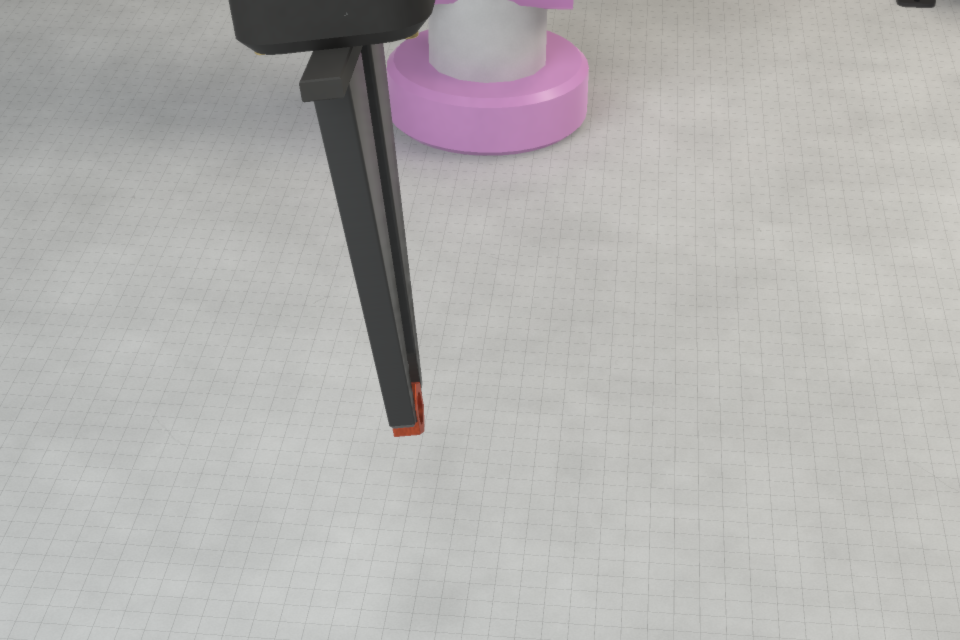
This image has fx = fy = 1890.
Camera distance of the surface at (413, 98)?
Approximately 1045 millimetres

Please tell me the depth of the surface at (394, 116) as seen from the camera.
Approximately 1069 millimetres

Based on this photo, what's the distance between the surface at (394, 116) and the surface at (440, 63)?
Approximately 41 millimetres

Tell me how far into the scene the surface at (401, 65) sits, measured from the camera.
Approximately 1066 millimetres

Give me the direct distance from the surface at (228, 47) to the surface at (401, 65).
Approximately 155 millimetres

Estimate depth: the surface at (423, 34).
Approximately 1104 millimetres

